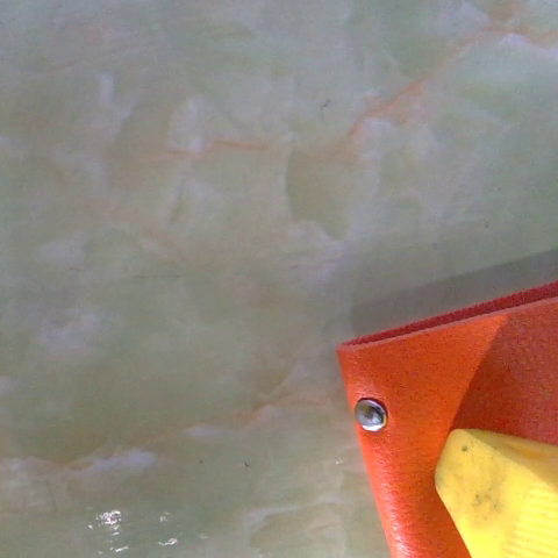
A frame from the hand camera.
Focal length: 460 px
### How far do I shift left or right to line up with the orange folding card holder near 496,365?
Should be 5.5cm to the right.

